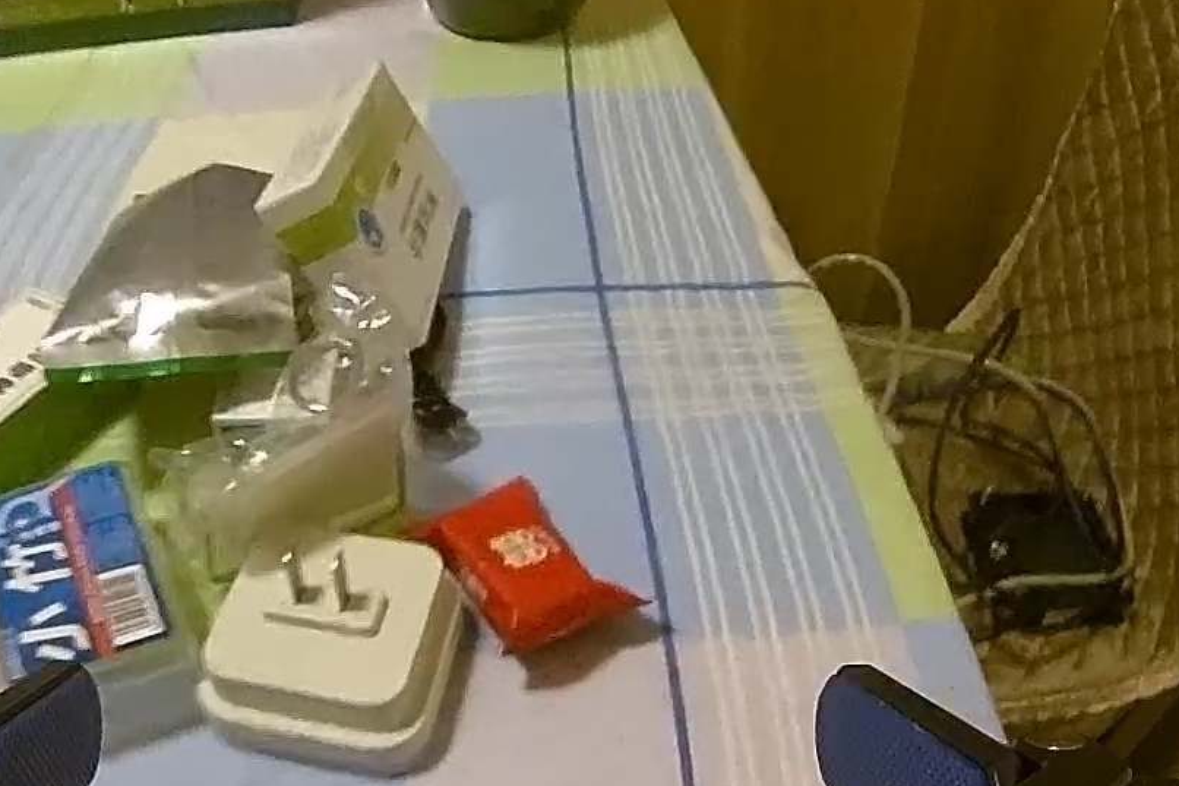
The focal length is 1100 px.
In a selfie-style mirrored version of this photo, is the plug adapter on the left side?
No
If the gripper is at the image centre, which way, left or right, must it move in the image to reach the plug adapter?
Left
